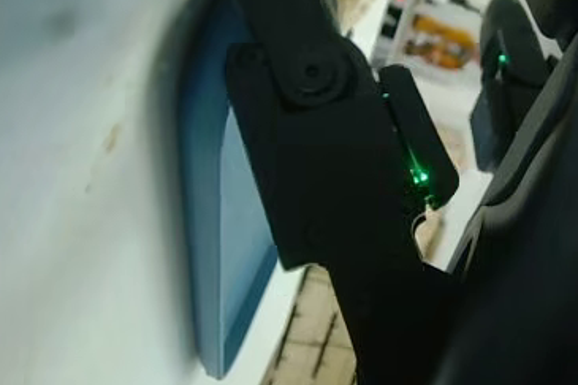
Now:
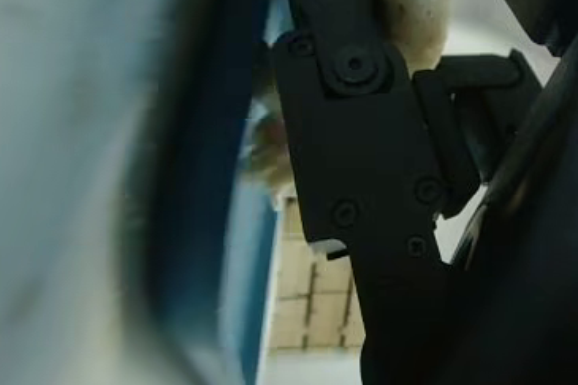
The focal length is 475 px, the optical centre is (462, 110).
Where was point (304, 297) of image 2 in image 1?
[318, 345]
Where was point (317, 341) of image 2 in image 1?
out of view
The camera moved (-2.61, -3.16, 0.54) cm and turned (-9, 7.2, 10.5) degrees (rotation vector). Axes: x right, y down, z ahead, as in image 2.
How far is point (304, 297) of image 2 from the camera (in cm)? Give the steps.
Same point in image 1: (318, 345)
Lens distortion: small
Corrected for the turn = (318, 345) rotated by (9, -7.2, -10.5) degrees = (301, 292)
Shift in y = 292 - 297 = -5 px, too small to triangulate
Estimated depth ≈ 373.7 cm
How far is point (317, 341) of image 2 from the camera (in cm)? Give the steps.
Same point in image 1: out of view, so can't triangulate
Estimated depth ≈ 389.0 cm
